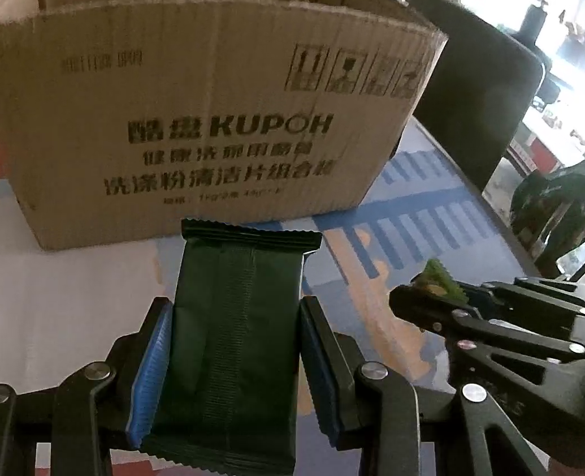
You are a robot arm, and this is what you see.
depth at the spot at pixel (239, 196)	8.0 in.
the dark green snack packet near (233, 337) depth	4.4 in.
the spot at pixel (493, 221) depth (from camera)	12.4 in.
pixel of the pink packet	No pink packet in view.
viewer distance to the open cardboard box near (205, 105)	5.5 in.
